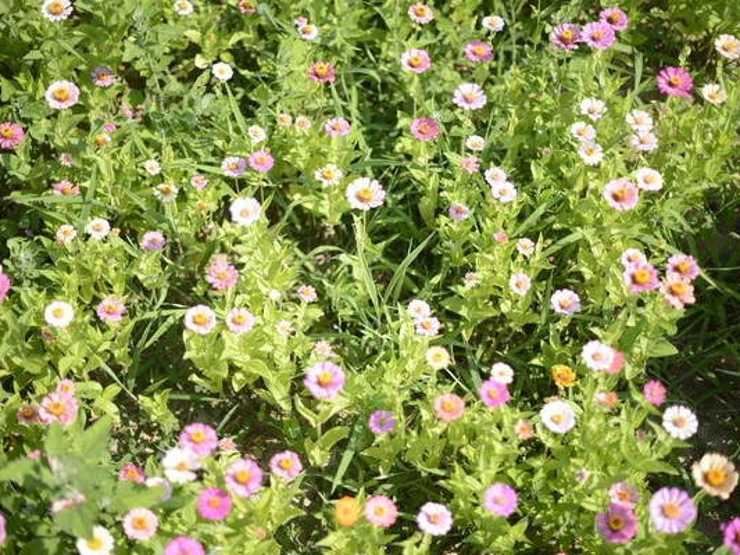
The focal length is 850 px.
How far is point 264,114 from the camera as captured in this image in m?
3.42

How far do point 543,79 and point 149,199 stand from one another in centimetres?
169

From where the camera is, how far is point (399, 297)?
11.1 feet

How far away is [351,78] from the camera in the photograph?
383 centimetres

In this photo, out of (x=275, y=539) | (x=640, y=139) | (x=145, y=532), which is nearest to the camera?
(x=145, y=532)

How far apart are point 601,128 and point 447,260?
0.83 m

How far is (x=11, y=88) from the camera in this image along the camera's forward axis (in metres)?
3.46

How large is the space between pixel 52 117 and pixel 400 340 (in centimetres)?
185

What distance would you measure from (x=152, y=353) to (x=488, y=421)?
4.40ft

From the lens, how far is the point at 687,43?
164 inches

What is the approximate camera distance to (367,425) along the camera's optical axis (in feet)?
9.34

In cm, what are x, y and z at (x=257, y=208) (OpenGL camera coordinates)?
(-39, 24, -299)

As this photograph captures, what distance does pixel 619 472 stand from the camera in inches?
101

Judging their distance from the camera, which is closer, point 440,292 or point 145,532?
point 145,532

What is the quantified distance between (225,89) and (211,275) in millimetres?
1330

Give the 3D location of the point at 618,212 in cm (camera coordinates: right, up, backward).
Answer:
(93, 24, -318)

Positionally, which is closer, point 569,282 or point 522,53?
point 569,282

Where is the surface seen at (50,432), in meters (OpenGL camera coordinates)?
(-0.81, -0.39, -2.17)

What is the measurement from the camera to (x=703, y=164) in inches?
131

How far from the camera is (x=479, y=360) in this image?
3213 mm

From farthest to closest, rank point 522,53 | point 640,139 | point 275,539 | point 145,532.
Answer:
point 522,53
point 640,139
point 275,539
point 145,532

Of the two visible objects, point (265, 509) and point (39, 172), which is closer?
point (265, 509)

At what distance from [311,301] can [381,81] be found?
1.21m
